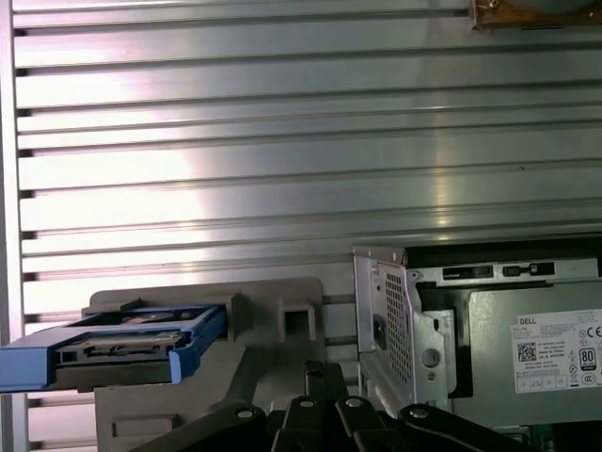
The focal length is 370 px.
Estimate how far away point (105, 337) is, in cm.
22.2
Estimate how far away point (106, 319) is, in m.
0.290
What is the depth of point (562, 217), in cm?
36.8
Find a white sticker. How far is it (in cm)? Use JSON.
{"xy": [557, 347], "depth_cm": 20.3}
